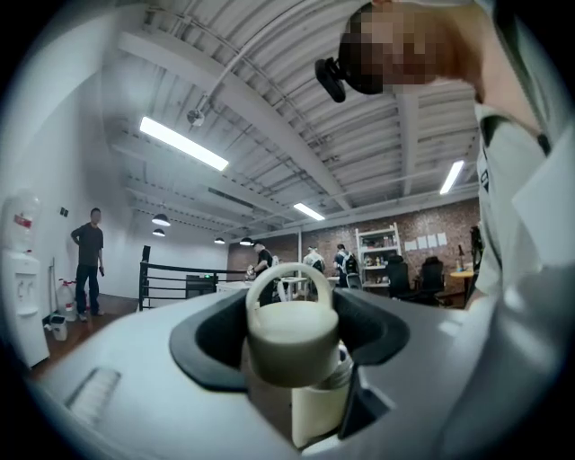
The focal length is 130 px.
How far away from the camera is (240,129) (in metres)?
1.648

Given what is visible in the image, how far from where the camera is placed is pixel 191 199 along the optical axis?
360.9 cm

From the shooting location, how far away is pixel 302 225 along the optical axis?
4886mm

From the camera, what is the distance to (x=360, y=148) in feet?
6.308

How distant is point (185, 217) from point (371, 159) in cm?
631.7

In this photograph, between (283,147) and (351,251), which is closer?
(283,147)

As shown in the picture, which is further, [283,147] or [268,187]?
[268,187]

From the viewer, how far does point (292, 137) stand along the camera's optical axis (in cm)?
165.7

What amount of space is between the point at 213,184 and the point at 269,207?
1.631 m

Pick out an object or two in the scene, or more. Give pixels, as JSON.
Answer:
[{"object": "loop handle", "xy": [289, 279]}]

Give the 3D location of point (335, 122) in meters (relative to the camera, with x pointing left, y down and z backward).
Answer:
(-0.649, -1.422, -1.534)

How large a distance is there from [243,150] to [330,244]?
3.459 m

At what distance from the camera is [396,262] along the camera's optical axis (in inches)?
92.44

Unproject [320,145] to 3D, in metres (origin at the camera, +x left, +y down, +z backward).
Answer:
(-0.512, -1.297, -1.943)

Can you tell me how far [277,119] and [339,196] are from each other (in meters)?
2.069

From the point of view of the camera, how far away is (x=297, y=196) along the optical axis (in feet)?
11.757

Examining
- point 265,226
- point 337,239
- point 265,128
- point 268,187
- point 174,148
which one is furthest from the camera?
point 265,226

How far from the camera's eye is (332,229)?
4.180 meters
